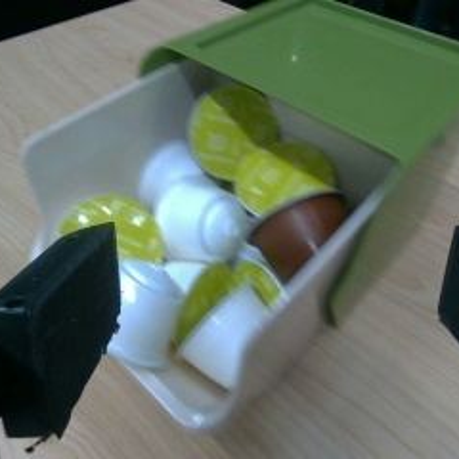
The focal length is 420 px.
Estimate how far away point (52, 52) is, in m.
0.483
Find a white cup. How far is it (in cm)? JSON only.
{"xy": [150, 291], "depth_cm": 17.6}
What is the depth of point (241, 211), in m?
0.224
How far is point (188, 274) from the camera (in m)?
0.204
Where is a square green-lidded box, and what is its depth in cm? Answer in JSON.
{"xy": [366, 81], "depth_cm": 20.2}
